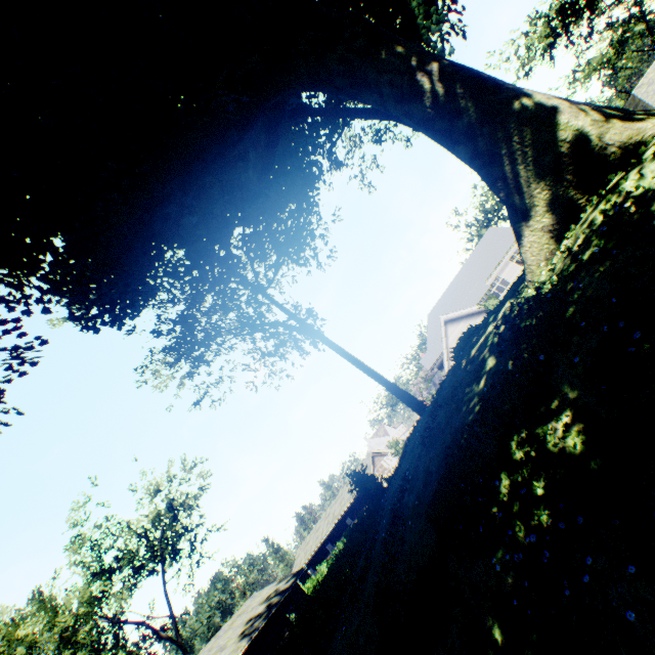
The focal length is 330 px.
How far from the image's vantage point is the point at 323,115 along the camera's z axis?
1630cm

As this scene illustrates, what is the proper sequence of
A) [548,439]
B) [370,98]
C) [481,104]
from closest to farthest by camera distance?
[548,439]
[481,104]
[370,98]

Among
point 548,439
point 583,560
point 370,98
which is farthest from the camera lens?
point 370,98

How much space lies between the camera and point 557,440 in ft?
15.6

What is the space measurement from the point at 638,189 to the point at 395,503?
1031 centimetres

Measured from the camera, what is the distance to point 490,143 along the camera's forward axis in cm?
767

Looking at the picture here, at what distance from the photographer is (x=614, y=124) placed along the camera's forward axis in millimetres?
6527

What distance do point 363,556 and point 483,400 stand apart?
10.6 m

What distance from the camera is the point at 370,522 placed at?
82.9 feet

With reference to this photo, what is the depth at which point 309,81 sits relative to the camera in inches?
405

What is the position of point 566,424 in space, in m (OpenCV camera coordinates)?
(3.39, 1.37, 4.65)

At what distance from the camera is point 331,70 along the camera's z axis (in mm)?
9617

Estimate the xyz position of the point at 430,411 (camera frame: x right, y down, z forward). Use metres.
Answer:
(3.64, 2.99, 11.60)

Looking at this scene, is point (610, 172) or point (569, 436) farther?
point (610, 172)

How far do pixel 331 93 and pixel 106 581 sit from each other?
128ft

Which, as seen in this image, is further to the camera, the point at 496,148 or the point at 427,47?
the point at 427,47

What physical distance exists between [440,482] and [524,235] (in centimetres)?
606

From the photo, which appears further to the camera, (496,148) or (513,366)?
(496,148)

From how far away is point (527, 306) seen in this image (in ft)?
23.3

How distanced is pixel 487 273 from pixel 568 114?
39600mm

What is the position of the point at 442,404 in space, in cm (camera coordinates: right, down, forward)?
(367, 246, 1043)

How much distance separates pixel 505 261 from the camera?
42188 mm

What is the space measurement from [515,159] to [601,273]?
3734 mm
